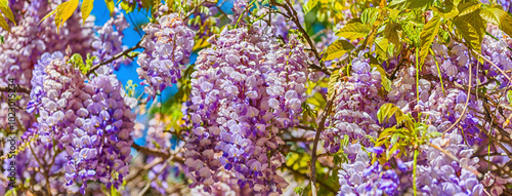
[INFO] depth of the violet blossom cluster seen at (164, 52) (mm): 1090
[INFO] camera-to-dense flower bunch seen at (354, 106) distance (mm): 977
[INFO] depth of pixel (65, 142) (mm): 1172
[INFO] point-to-point distance the violet blossom cluster seen at (164, 52)–the green leaf seen at (429, 36) (mm): 414
[INFO] the green leaf seen at (429, 36) range from camera (mm): 854
[INFO] more remote of pixel (66, 113) and pixel (459, 72): pixel (66, 113)
[INFO] Euclidean pixel (450, 161)–pixel (65, 142) (mm): 635
[INFO] camera depth of pixel (450, 161) (mm): 811
